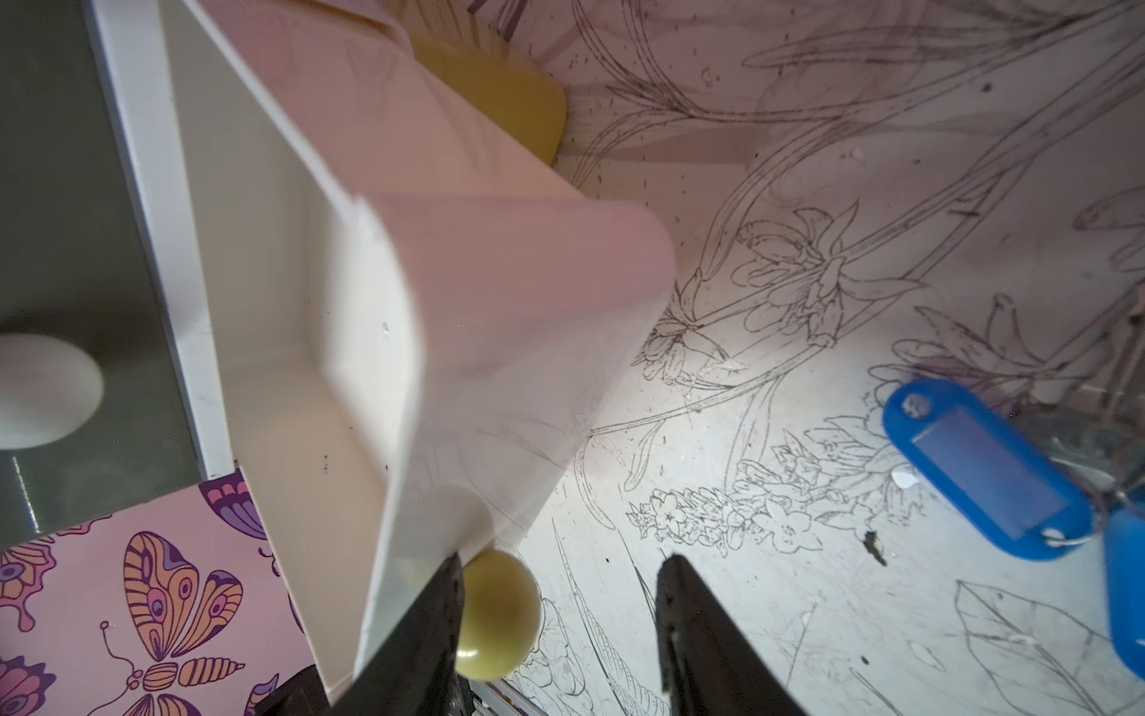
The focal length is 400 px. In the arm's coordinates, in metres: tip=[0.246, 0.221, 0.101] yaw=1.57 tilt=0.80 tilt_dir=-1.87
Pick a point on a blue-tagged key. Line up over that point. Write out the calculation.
Blue-tagged key: pixel (975, 458)
Going straight down, the gripper lands at: (733, 444)
Error right in the picture ~ 0.065 m
Error up in the picture ~ 0.021 m (as if seen from straight overhead; perspective puts the point's pixel below the landing spot)
Picture right, in the arm's axes = (cos(yaw), sin(yaw)) = (cos(1.57), sin(1.57)) = (0.001, 1.000)
Picture up, in the arm's axes = (-sin(yaw), cos(yaw)) = (-1.000, 0.001)
Move = error right * picture right + error up * picture up = 0.065 * (0.001, 1.000) + 0.021 * (-1.000, 0.001) = (-0.021, 0.065) m
New position = tip + move = (0.246, 0.221) + (-0.021, 0.065) = (0.225, 0.286) m
Length of the move = sqrt((-0.021)**2 + 0.065**2) = 0.068 m
Lined up to begin with (within 0.02 m)? 0.068 >= 0.02, so no
